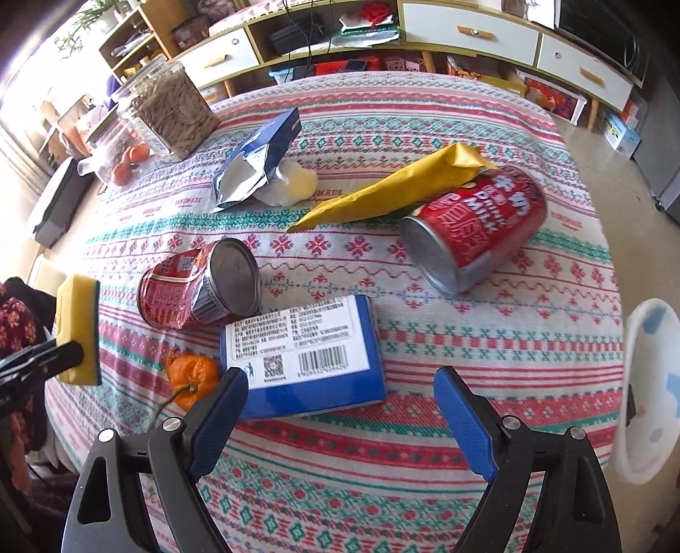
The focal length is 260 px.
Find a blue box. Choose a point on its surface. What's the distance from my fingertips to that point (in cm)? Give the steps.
Where the fingertips would meet: at (343, 372), depth ≈ 12.9 cm
Blue box: at (304, 353), depth ≈ 13.1 cm
Forward = object depth - fingertip depth = 13.1 - 12.9 = 0.2 cm
Right of the fingertips ≈ -2.0 cm
Down from the fingertips ≈ -0.9 cm
Distance = √(forward² + right² + down²) = √(0.2² + (-2.0)² + (-0.9)²) = 2.2 cm
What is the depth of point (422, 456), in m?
0.122
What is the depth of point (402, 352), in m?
0.145
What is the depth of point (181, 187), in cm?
23.6
